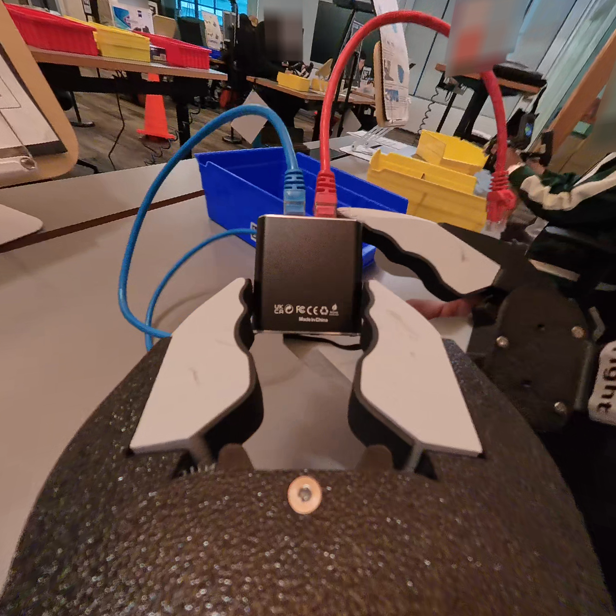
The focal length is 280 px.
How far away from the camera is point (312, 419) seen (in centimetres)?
25.6

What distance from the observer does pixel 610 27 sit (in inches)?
142.53

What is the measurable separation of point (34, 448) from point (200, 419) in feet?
0.757

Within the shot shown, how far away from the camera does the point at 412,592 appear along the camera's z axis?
3.9 centimetres

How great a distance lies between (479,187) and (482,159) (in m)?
0.391

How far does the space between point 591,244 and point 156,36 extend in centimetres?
246.6

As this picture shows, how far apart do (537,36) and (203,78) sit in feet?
20.315

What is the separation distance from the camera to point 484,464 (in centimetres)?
5.8

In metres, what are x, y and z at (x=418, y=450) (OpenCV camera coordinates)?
(0.024, 0.031, 0.061)

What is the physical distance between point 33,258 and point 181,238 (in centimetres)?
17.4

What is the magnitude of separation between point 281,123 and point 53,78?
1.806 m

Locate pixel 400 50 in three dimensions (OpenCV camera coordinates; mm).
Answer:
(338, -942, 999)

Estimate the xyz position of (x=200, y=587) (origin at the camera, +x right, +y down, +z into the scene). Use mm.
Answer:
(-15, 40, 40)

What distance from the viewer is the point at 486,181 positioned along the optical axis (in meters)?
1.090

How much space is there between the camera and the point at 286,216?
132mm

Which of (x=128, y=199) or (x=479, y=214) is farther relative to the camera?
(x=479, y=214)

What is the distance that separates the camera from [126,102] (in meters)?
3.783

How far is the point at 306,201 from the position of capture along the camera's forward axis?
1.843 ft

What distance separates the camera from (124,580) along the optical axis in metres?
0.040

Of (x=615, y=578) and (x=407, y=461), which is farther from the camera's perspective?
(x=615, y=578)

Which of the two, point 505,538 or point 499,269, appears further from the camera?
point 499,269

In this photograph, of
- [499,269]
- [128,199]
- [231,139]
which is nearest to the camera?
[499,269]

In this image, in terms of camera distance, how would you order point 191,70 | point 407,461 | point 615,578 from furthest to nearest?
point 191,70, point 615,578, point 407,461
